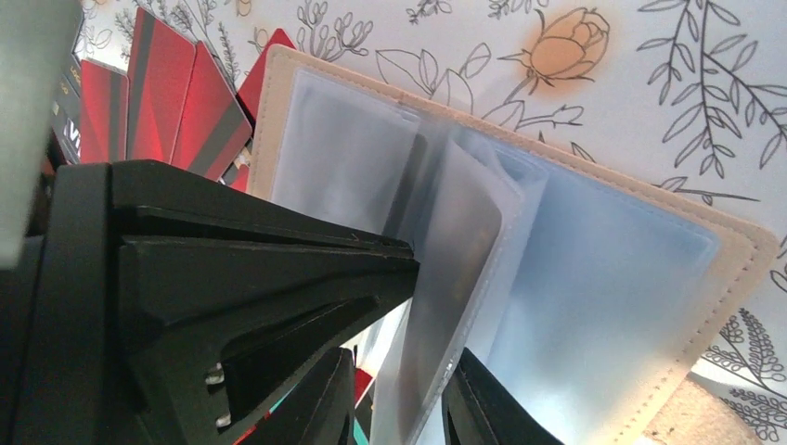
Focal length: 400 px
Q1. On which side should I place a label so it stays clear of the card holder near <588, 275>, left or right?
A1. left

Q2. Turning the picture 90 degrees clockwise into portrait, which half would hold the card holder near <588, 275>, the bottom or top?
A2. bottom

